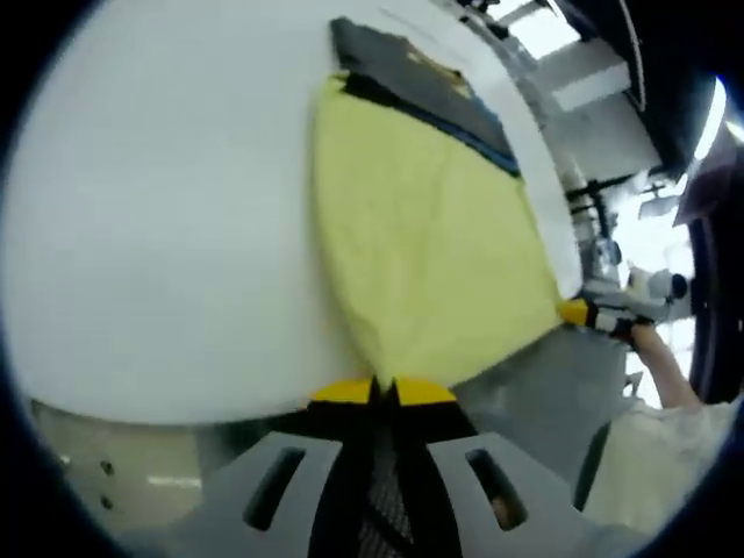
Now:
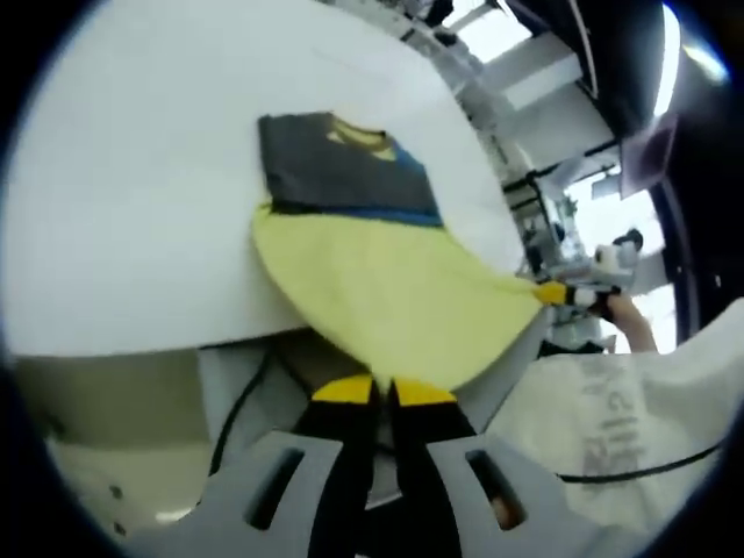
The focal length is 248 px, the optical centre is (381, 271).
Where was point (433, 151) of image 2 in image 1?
[514, 143]
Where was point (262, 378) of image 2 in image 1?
hidden
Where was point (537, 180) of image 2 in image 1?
[601, 193]
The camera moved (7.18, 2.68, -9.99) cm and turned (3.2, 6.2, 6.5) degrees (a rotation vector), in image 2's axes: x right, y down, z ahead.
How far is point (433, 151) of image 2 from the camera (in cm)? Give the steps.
In image 1: (514, 143)
Lens distortion: too large to triangulate
Estimated depth ≈ 54.8 cm
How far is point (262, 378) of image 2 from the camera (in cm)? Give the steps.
In image 1: hidden, so can't triangulate
Estimated depth ≈ 19.6 cm
